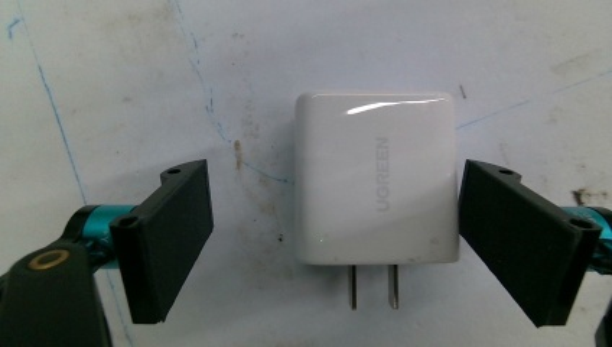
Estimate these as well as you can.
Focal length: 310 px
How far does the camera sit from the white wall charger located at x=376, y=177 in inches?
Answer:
3.4 inches
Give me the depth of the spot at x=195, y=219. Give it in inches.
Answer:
3.4 inches
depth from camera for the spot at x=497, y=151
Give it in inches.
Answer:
4.6 inches
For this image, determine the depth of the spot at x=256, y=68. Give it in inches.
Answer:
4.6 inches
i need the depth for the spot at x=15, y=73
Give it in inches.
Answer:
4.5 inches
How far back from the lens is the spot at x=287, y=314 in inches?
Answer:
4.3 inches
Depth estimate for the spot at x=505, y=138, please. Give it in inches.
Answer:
4.6 inches
